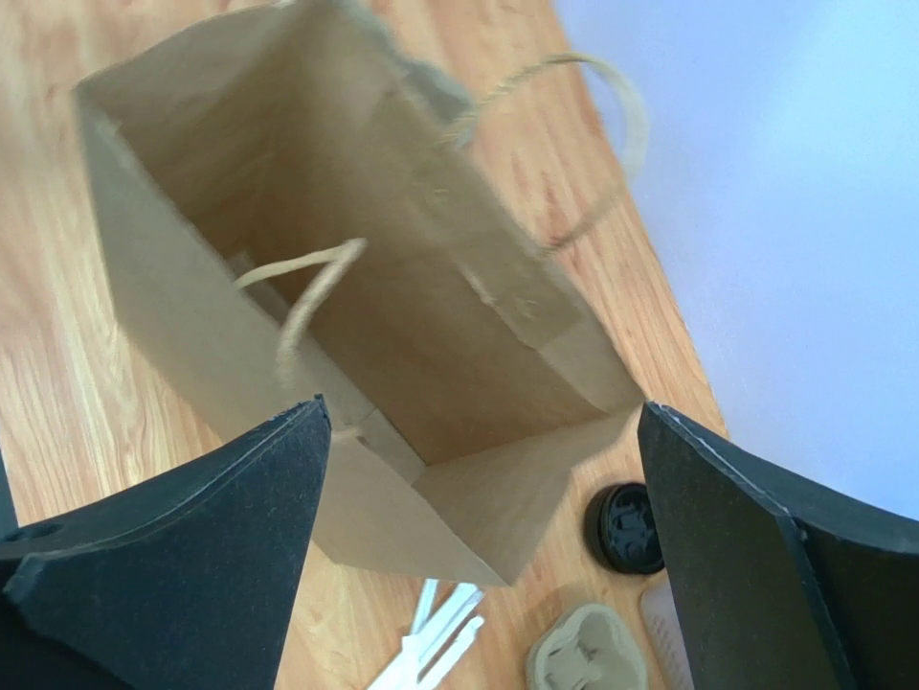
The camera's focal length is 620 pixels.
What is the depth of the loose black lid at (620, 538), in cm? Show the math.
Actual size ≈ 8.6 cm
Endpoints: (608, 485), (629, 575)
Size in pixels = √((629 − 608)² + (575 − 485)²) = 92 px
Depth = focal length × actual size ÷ size in pixels = 620 × 8.6 ÷ 92 = 58.0 cm
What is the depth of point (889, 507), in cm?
62.9
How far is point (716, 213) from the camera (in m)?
0.719
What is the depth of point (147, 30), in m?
0.576
